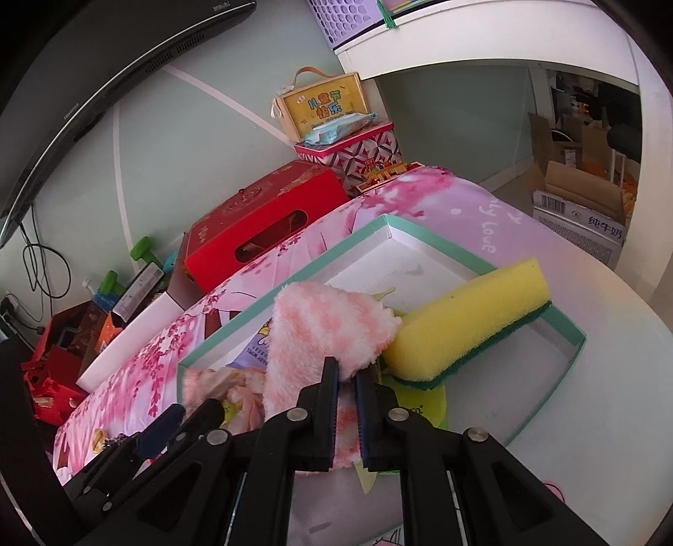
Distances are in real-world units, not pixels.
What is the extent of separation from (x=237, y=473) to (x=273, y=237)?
439mm

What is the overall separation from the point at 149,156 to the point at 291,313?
0.667m

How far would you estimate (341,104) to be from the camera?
1.653ft

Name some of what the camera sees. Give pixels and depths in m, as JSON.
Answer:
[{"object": "fluffy towel", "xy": [324, 332], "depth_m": 0.137}]

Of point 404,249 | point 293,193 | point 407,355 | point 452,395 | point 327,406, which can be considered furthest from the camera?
point 293,193

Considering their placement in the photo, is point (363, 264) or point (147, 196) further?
point (147, 196)

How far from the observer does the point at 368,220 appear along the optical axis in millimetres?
325

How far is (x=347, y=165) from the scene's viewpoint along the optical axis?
1.674ft

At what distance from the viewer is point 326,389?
3.65 inches

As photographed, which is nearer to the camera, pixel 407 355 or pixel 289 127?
pixel 407 355

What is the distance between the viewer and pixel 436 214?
0.935 feet

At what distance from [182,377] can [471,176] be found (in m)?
1.172

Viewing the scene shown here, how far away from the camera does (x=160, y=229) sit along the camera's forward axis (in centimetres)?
57.1

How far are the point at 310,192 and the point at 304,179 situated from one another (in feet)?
0.107

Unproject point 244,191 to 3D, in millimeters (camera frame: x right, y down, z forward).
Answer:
(-241, -264, 579)

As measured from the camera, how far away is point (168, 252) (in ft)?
2.002

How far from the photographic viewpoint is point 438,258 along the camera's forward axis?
0.746 ft

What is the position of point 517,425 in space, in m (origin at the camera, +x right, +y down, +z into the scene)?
(0.108, 0.079, 0.117)
